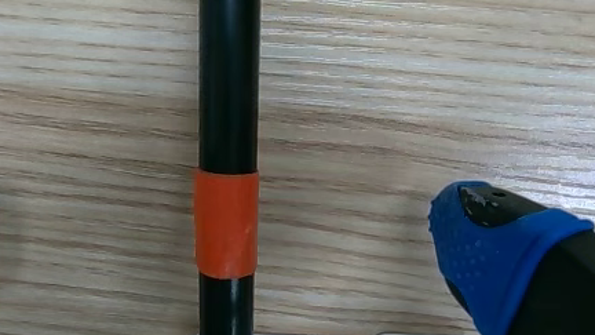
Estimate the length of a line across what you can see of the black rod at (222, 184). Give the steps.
Actual span ≈ 1.2 cm
Endpoints: (197, 184), (257, 185)
Span in pixels = √((257 − 197)² + (185 − 184)²) = 60 px
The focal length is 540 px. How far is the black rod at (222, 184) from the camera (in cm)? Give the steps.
Depth = focal length × actual span / span in pixels = 540 × 1.2 / 60 = 10.8 cm
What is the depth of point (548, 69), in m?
0.125
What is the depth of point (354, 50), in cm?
12.4
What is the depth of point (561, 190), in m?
0.135
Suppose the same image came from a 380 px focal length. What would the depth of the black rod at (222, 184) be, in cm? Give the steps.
Depth = focal length × actual span / span in pixels = 380 × 1.2 / 60 = 7.6 cm
